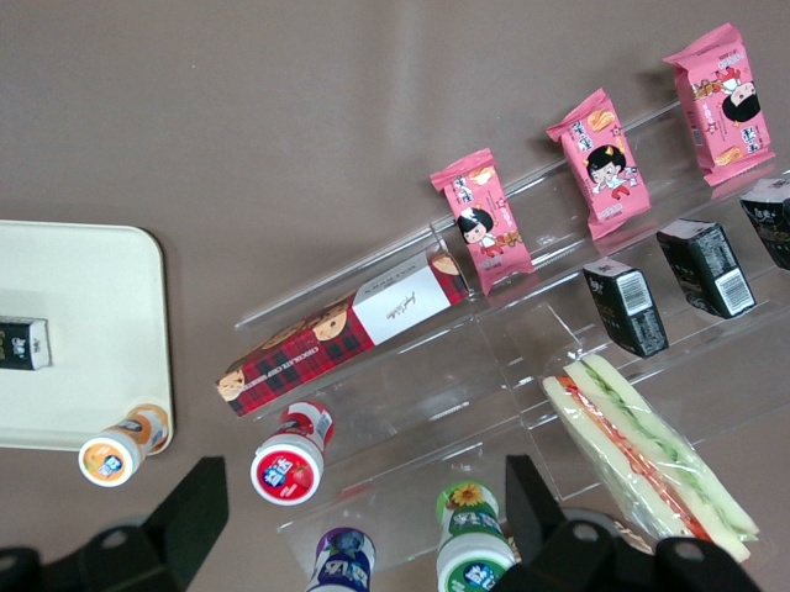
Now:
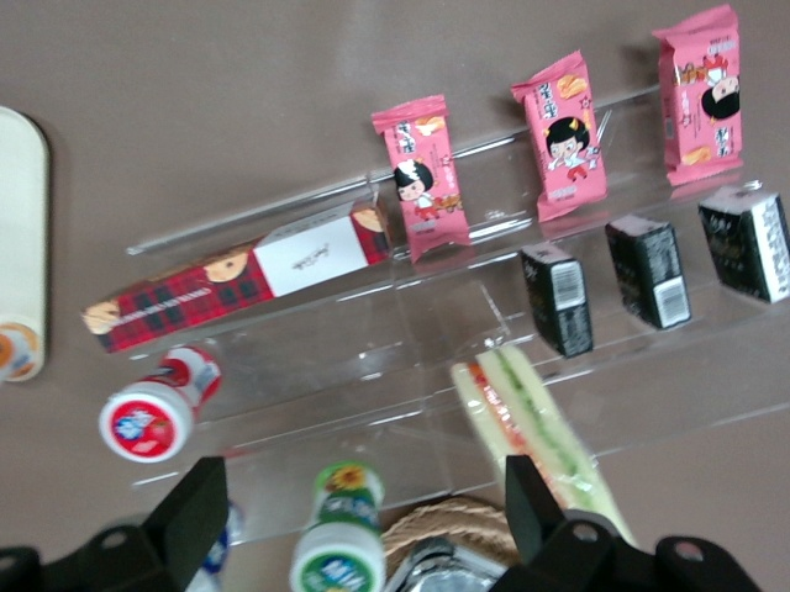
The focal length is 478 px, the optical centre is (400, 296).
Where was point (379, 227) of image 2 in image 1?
[456, 270]
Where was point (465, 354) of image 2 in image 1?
[552, 368]
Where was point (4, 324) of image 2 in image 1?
[139, 406]
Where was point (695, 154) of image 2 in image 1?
[727, 155]
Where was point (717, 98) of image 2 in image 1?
[737, 102]
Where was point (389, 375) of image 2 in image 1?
[480, 400]
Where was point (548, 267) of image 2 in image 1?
[613, 279]
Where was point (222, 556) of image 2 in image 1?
[367, 582]
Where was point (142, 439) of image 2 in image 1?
[286, 485]
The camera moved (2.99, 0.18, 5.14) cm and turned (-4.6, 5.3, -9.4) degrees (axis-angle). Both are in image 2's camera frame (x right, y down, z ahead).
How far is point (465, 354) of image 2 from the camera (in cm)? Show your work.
In image 1: (552, 368)
Lens distortion: small
With the camera's turn undone = (552, 368) rotated by (4.6, -5.3, 9.4) degrees = (493, 347)
Disparity in x = 493 - 465 = 28 px
Pixels from centre = 493 - 400 = 93 px
Depth = (focal length * move right - pixels from centre * move ahead) / disparity = (478 * 2.99 - 93 * 5.14) / 28 = (1429.22 - 478.02) / 28 = 951.2 / 28 = 34.0 cm
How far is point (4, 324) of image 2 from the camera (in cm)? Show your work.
In image 1: (139, 406)
Lens distortion: small
With the camera's turn undone = (139, 406) rotated by (4.6, -5.3, 9.4) degrees = (70, 322)
Disparity in x = 70 - 4 = 66 px
Pixels from centre = 70 - 400 = -330 px
Depth = (focal length * move right - pixels from centre * move ahead) / disparity = (478 * 2.99 - (-330) * 5.14) / 66 = (1429.22 - (-1696.2)) / 66 = 3125.42 / 66 = 47.4 cm
